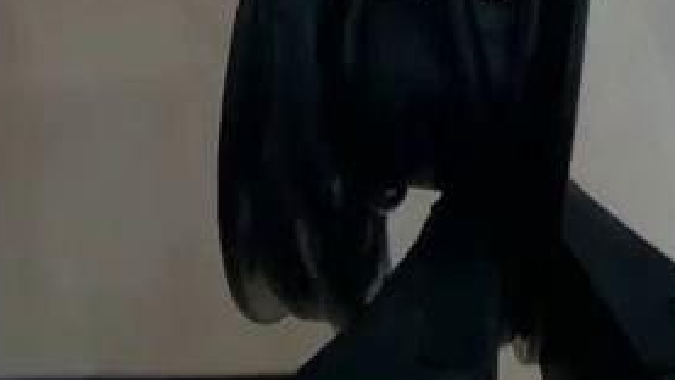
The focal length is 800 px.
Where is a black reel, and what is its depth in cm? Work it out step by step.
Position in the image: (447, 49)
Endpoints: (230, 66), (576, 104)
Size in pixels = √((576 − 230)² + (104 − 66)²) = 348 px
Real size ≈ 4.3 cm
Distance from the camera = focal length × real size / size in pixels = 800 × 4.3 / 348 = 9.9 cm
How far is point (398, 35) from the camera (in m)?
0.107
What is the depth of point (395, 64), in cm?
10.5
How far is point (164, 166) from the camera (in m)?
0.207
